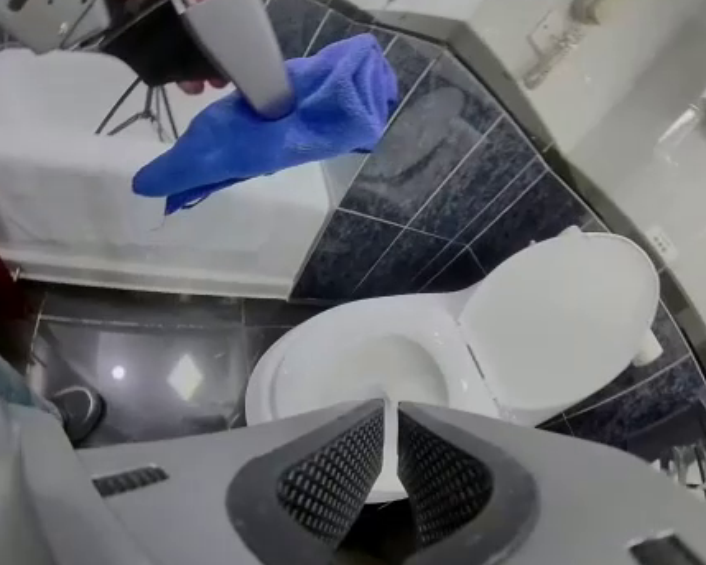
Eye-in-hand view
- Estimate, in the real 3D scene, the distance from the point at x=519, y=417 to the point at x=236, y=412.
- Looks like 71.5 centimeters.
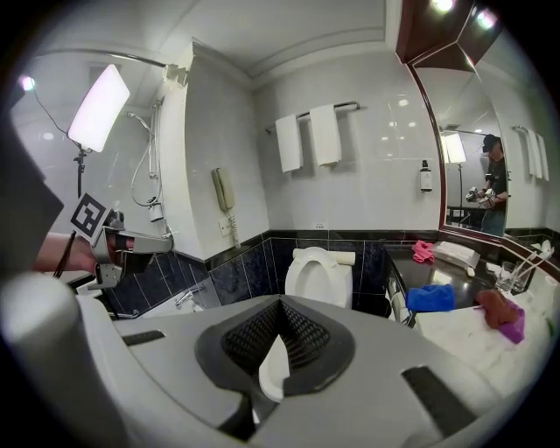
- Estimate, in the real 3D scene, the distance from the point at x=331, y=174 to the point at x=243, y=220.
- Looks like 60.3 centimeters.
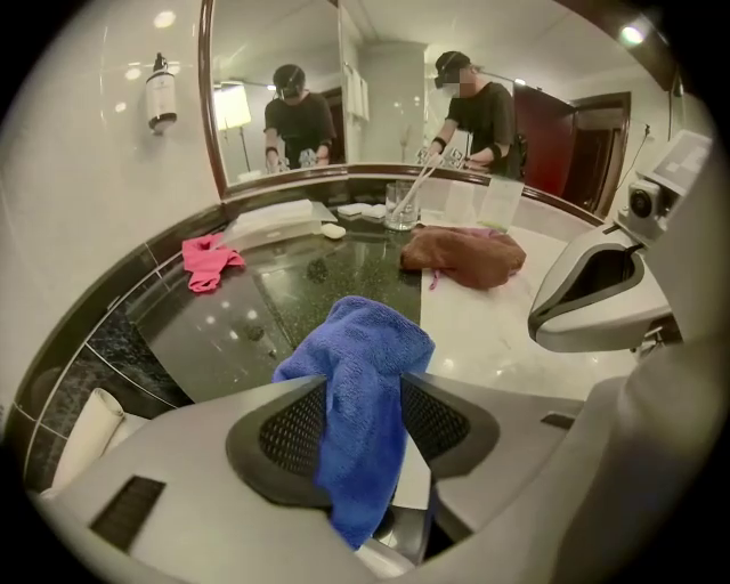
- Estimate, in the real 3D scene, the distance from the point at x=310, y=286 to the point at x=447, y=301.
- Looks like 18.2 centimeters.
